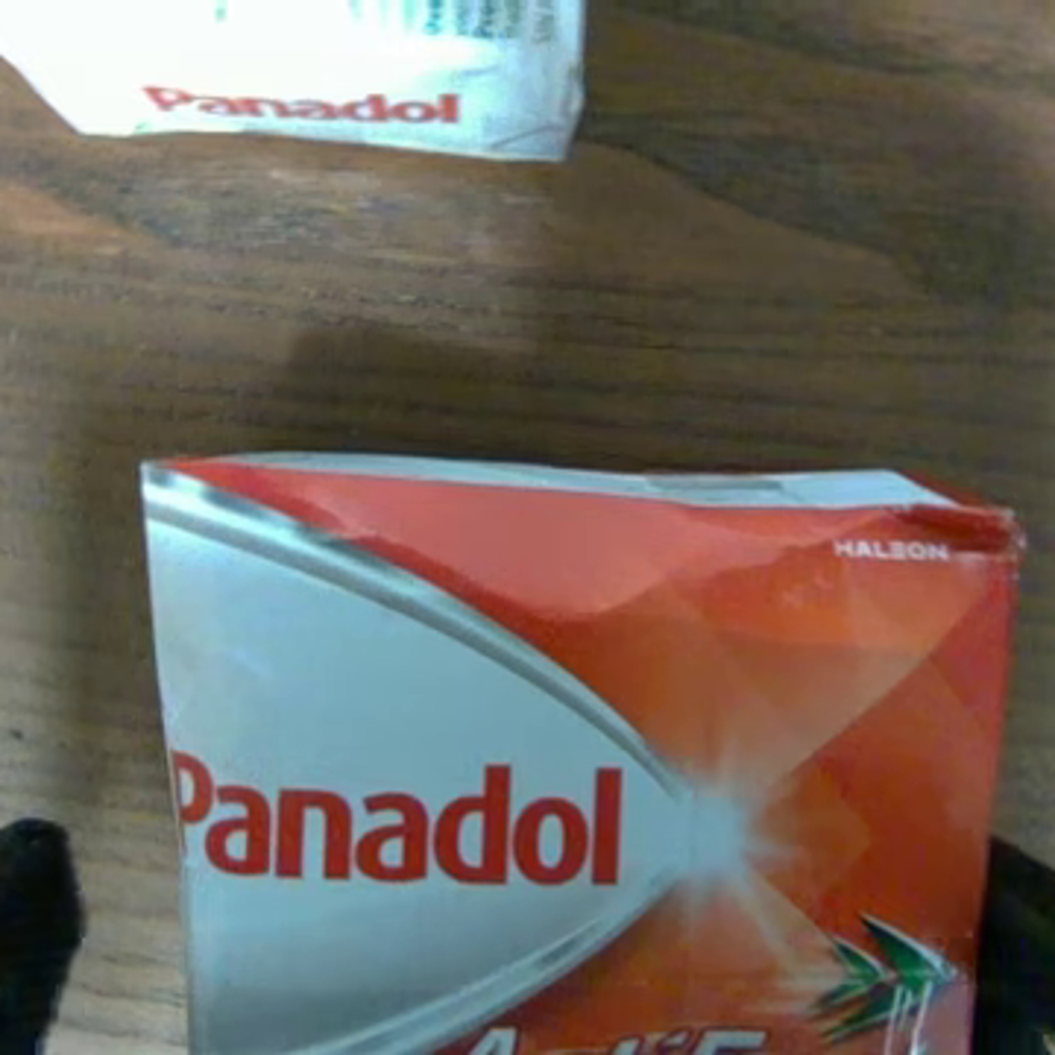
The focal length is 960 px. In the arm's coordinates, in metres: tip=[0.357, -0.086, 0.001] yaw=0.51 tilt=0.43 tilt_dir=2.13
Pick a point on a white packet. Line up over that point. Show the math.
White packet: pixel (297, 68)
Spot straight below the gripper: (454, 865)
Error right in the image ≈ -0.012 m
Error up in the image ≈ 0.072 m
Image right, in the arm's axes = (cos(yaw), sin(yaw)) = (cos(0.51), sin(0.51)) = (0.873, 0.488)
Image up, in the arm's axes = (-sin(yaw), cos(yaw)) = (-0.488, 0.873)
Move = error right × image right + error up × image up = -0.012 × (0.873, 0.488) + 0.072 × (-0.488, 0.873) = (-0.046, 0.057) m
Goal = tip + move = (0.357, -0.086) + (-0.046, 0.057) = (0.311, -0.029) m
Distance to move = √((-0.046)² + 0.057²) = 0.073 m
Lined up before the move (within 0.02 m)? 0.073 ≥ 0.02, so no
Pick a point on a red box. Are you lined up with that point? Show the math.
Red box: pixel (575, 766)
Spot straight below the gripper: (454, 865)
Error right in the image ≈ 0.010 m
Error up in the image ≈ 0.016 m
Image right, in the arm's axes = (cos(yaw), sin(yaw)) = (cos(0.51), sin(0.51)) = (0.873, 0.488)
Image up, in the arm's axes = (-sin(yaw), cos(yaw)) = (-0.488, 0.873)
Move = error right × image right + error up × image up = 0.010 × (0.873, 0.488) + 0.016 × (-0.488, 0.873) = (0.001, 0.019) m
Goal = tip + move = (0.357, -0.086) + (0.001, 0.019) = (0.358, -0.067) m
Distance to move = √(0.001² + 0.019²) = 0.019 m
Lined up (within 0.02 m)? 0.019 < 0.02, so yes
